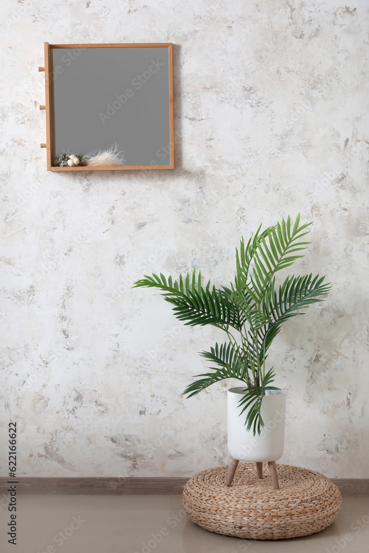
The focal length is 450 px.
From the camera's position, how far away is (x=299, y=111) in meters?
2.06

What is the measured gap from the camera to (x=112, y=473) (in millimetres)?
2104

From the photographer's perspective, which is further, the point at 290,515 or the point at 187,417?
the point at 187,417

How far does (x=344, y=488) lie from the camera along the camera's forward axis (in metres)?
2.08

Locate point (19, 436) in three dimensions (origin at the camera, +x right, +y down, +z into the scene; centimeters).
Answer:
(-77, 74, 211)

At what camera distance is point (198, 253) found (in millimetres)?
2084

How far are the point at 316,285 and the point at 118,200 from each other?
0.96 metres

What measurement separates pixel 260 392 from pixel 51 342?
0.99m

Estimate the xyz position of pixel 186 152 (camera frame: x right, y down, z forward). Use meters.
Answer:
(0.01, -0.57, 2.07)

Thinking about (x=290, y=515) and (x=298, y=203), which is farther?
(x=298, y=203)

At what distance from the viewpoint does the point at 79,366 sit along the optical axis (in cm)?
211

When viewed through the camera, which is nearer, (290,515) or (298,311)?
(290,515)

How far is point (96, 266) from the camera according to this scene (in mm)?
2098

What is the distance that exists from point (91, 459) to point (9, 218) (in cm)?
118

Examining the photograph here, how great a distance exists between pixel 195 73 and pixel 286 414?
161cm

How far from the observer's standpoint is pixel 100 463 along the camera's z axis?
82.8 inches

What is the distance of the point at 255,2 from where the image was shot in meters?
2.04

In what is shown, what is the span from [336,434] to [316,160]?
1.26 m

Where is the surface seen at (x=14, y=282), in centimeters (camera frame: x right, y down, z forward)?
(-79, 3, 211)

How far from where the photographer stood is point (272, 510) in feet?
5.44

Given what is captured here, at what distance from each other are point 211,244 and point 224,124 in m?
0.55
